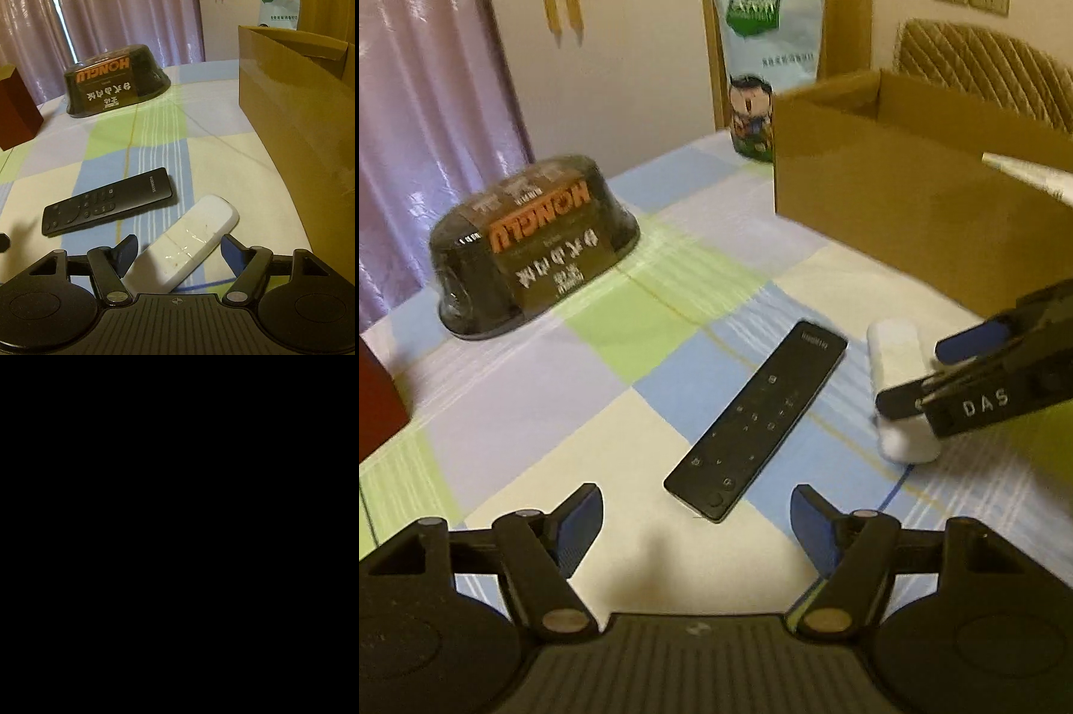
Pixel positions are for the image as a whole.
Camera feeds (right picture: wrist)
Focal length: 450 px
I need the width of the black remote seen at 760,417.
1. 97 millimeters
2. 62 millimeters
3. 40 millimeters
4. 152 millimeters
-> 3. 40 millimeters
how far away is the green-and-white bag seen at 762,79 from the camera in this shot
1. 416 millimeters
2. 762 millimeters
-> 1. 416 millimeters
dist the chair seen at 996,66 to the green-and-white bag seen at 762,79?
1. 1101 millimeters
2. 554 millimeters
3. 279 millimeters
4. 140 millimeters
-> 2. 554 millimeters
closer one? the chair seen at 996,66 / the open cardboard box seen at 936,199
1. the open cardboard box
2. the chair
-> 1. the open cardboard box
